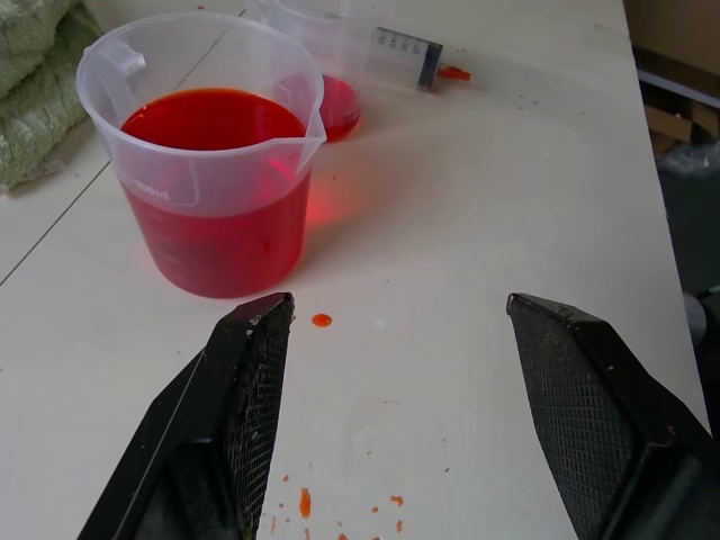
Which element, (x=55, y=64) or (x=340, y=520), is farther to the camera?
(x=55, y=64)

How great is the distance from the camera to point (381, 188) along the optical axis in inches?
11.90

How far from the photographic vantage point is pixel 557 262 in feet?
0.948

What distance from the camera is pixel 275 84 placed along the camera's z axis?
221 mm

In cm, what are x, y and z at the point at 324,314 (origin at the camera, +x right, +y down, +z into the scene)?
(-1.8, 2.2, 24.3)

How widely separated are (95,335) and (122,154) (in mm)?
101

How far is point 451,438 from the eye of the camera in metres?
0.215

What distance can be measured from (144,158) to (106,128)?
0.053ft

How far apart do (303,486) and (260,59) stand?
20.1cm

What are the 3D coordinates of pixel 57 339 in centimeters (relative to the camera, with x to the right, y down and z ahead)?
(-14.6, 3.1, 21.4)

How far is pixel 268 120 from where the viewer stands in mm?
227

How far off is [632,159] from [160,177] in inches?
14.72

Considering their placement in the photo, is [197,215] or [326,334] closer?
[197,215]

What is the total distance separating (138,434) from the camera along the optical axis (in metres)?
0.062

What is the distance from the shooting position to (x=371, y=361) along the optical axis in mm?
232

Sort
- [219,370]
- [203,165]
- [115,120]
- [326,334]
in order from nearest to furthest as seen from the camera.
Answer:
[219,370] < [203,165] < [115,120] < [326,334]

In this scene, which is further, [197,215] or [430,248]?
[430,248]

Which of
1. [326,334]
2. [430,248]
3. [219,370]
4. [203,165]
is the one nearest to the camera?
[219,370]

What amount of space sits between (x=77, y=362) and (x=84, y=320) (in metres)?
0.023

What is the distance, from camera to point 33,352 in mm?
209

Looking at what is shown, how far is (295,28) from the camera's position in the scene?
10.46 inches

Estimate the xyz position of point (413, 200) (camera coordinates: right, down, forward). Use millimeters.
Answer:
(37, -50, 300)

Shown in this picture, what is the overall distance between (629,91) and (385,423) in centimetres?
42.4
